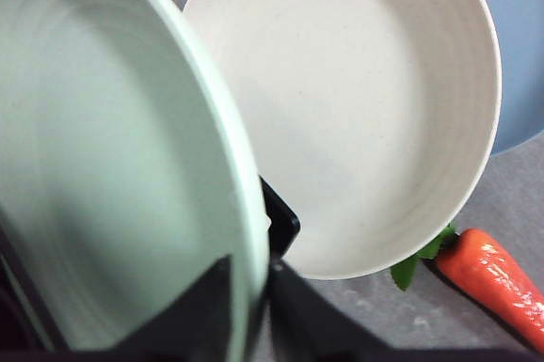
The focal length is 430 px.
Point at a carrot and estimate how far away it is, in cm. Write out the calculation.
Position in the image: (475, 263)
Edge pixels: (486, 307), (520, 268)
Apparent span = √((520 - 486)² + (307 - 268)²) = 52 px
Physical span ≈ 3.5 cm
Depth = focal length × physical span / apparent span = 430 × 3.5 / 52 = 28.9 cm
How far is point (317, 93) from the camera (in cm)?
25.1
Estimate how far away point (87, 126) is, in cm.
17.9
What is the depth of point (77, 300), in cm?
20.7
